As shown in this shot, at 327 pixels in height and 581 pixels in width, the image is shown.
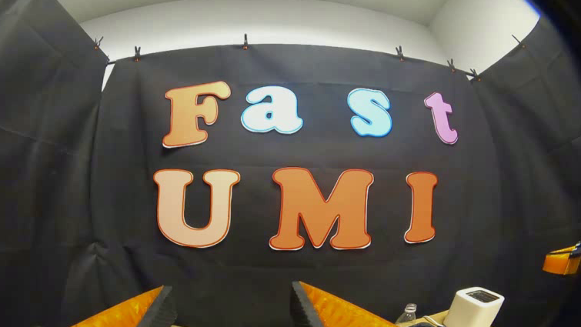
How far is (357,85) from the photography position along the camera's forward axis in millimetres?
1065

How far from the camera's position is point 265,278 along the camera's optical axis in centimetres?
76.3

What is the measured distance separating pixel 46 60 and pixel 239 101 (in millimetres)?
838

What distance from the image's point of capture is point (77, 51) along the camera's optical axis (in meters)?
0.690

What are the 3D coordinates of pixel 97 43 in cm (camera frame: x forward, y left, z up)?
(87.9, 97.7, 79.1)

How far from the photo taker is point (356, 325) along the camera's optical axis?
0.289ft

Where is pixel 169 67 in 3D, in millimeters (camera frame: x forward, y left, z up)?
(1087, 596, 591)

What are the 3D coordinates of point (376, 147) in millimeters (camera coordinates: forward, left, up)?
(955, -352, 76)

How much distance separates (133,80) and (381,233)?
1403 millimetres

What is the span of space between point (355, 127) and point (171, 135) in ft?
2.490

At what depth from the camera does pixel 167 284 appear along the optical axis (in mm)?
727

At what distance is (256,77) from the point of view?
3.491 ft

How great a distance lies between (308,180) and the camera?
0.883 m

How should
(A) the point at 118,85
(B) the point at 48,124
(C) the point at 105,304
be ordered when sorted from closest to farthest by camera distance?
(B) the point at 48,124
(C) the point at 105,304
(A) the point at 118,85

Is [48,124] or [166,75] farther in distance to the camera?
[166,75]

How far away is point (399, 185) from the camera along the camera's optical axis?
2.987 ft

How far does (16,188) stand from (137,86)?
86.5 cm

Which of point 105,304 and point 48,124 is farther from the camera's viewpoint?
point 105,304

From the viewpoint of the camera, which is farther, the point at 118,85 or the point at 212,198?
the point at 118,85

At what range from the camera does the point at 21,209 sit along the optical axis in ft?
1.183

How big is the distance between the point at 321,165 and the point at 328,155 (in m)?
0.057

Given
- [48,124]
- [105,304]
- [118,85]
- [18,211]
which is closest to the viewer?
[18,211]

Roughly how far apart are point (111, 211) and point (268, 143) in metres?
0.720
